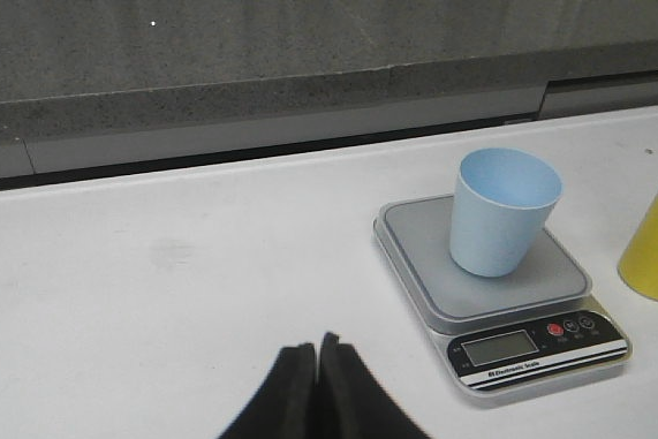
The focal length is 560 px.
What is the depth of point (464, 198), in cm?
41.6
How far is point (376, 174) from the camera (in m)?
0.621
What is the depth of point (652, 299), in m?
0.496
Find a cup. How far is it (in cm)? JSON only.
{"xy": [507, 189], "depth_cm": 45.9}
